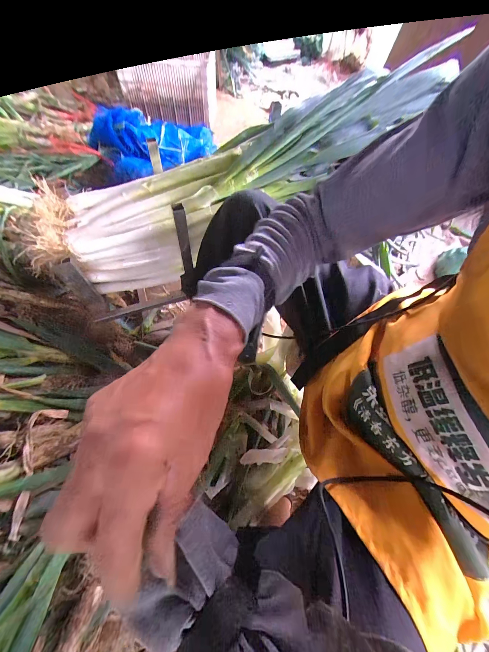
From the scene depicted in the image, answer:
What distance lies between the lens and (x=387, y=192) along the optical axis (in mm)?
247

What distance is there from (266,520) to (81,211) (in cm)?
84.4

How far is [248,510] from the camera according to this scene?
0.521 meters

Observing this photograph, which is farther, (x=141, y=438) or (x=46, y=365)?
(x=46, y=365)

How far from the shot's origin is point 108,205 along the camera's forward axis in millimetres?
610

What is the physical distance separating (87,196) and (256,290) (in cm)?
67.0

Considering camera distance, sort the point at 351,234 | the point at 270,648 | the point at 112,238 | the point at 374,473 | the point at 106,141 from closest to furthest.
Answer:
the point at 270,648
the point at 351,234
the point at 374,473
the point at 112,238
the point at 106,141

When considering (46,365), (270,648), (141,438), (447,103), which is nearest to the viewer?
(141,438)

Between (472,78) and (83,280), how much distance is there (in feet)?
2.140

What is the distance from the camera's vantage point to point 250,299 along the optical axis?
0.204 meters

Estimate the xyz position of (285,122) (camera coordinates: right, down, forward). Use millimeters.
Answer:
(88, -438, 538)

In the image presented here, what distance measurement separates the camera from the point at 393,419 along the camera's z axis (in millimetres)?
308

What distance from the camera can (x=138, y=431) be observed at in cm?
12.5

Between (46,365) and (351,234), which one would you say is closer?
(351,234)

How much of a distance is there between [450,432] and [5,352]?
0.868 meters

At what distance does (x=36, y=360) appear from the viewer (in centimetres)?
63.0

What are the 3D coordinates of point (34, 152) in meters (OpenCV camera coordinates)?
(-0.791, -0.654, 0.944)

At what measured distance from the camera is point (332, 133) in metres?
0.532

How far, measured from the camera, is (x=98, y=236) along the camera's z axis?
1.835 ft

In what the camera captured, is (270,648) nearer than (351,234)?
Yes

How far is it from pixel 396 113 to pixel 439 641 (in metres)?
0.843

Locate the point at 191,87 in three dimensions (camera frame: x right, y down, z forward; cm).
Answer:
(-30.8, -139.7, 146.4)

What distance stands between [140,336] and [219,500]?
1.703ft
